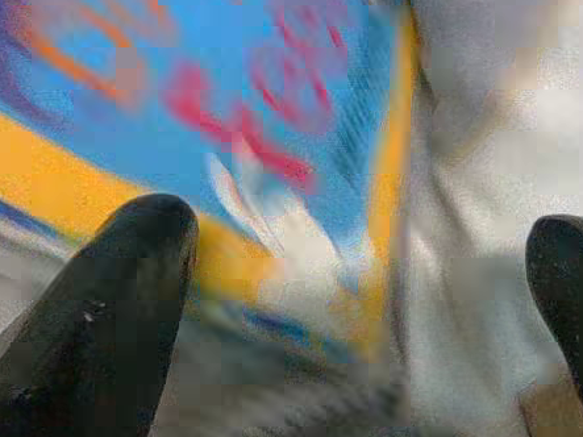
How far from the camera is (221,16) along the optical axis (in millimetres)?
151

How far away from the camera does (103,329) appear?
67 millimetres

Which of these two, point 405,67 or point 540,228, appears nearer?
point 540,228

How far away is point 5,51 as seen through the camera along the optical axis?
118 mm

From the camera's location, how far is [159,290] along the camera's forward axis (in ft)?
0.283

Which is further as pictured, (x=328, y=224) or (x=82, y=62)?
(x=328, y=224)

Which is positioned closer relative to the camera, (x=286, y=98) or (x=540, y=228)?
(x=540, y=228)

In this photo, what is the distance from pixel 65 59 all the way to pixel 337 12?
0.093 meters

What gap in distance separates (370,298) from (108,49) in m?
0.095

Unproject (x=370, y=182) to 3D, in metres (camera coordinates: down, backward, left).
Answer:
(-0.011, -0.165, -0.025)

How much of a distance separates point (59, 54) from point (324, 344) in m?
0.094

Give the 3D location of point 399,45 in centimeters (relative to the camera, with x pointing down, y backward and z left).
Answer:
(-6.3, -18.9, -3.9)

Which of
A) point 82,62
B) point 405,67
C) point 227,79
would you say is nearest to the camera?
point 82,62

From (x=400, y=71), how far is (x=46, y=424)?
0.526 ft

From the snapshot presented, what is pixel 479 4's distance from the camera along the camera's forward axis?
0.504 feet

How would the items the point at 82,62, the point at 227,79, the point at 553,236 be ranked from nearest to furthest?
the point at 553,236 < the point at 82,62 < the point at 227,79

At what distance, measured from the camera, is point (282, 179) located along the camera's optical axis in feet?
0.483

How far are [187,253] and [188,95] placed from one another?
5.2 cm

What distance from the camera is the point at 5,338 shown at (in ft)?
0.218

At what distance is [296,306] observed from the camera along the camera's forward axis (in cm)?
13.9

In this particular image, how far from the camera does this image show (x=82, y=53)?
0.126m

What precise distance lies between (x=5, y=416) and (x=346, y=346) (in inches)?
3.89

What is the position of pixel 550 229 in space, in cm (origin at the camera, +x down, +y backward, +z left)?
(0.2, -9.4, -4.7)
